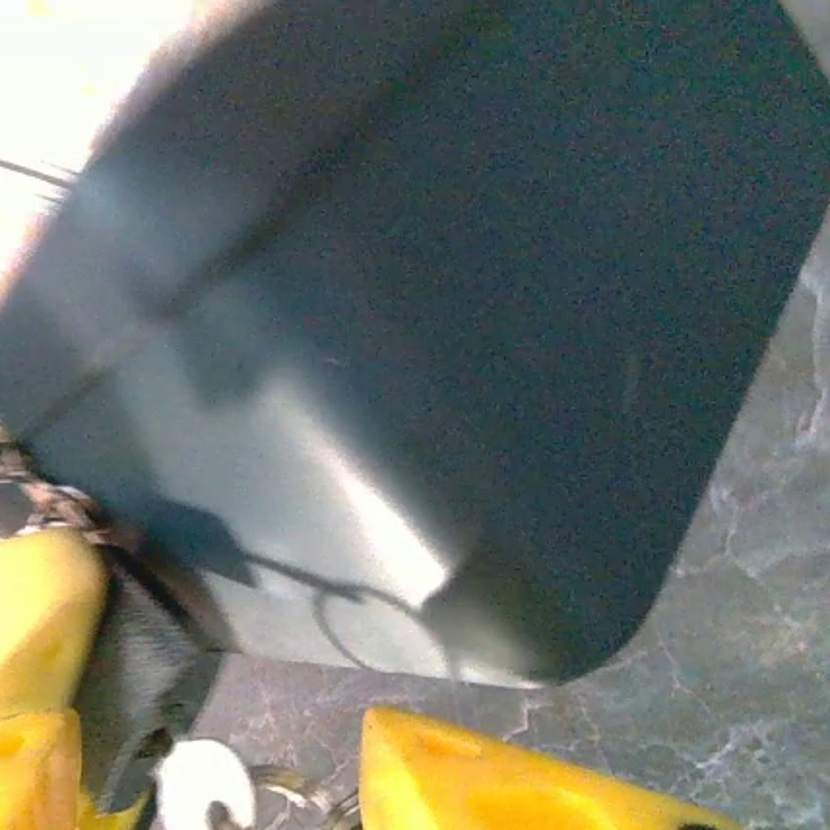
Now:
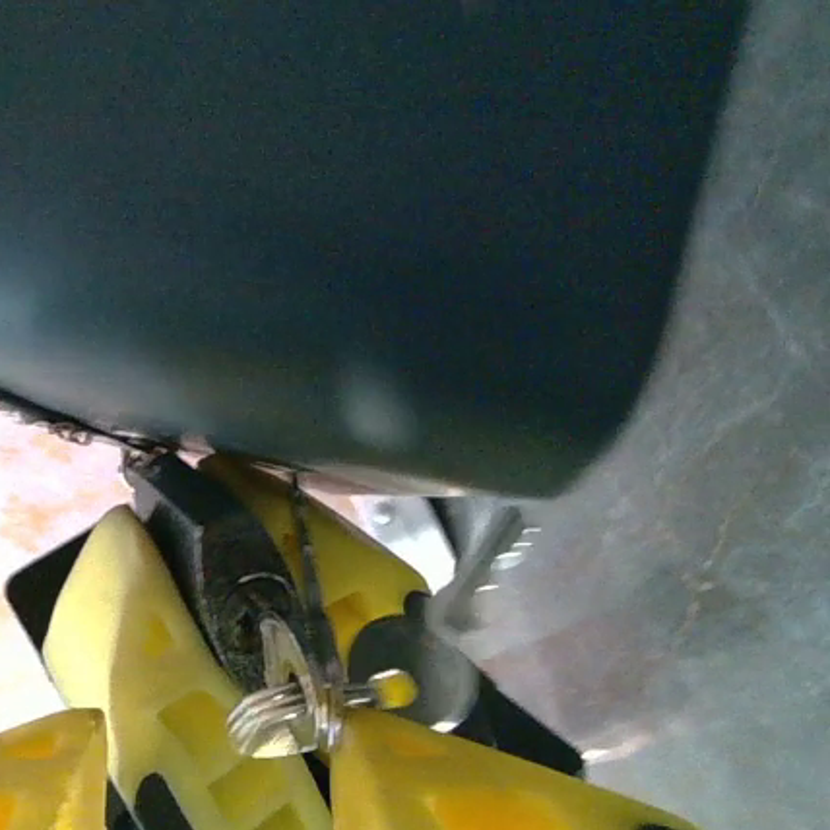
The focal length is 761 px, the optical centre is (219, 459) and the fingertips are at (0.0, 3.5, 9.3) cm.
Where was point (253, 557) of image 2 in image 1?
[191, 689]
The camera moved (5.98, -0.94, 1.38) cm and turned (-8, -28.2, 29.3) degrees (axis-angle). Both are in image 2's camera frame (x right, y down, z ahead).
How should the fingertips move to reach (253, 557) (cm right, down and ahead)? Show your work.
Same point in image 1: (191, 689)
Lens distortion: small
With the camera's turn undone = (191, 689) rotated by (8, 28.2, -29.3) degrees = (678, 484)
Disparity in x = 678 − 253 = 425 px
Pixels from centre = 678 − 219 = 459 px
Depth = (focal length × move right − pixels from centre × move ahead) ÷ disparity = (761 × 5.98 − 459 × 1.38) ÷ 425 = (4550.78 − 633.42) ÷ 425 = 3917.36 ÷ 425 = 9.2 cm
Right of the camera = (x − centre x) × depth ÷ focal length = (253 − 219) × 9.2 ÷ 761 = 0.4 cm
Down from the camera = (y − centre y) × depth ÷ focal length = (557 − 459) × 9.2 ÷ 761 = 1.2 cm
From the fingertips = (right, down, depth) − fingertips = (0.4, 1.2, 9.2) − (0.0, 3.5, 9.3) = (0.4, -2.3, -0.1) cm
Between the fingers? no
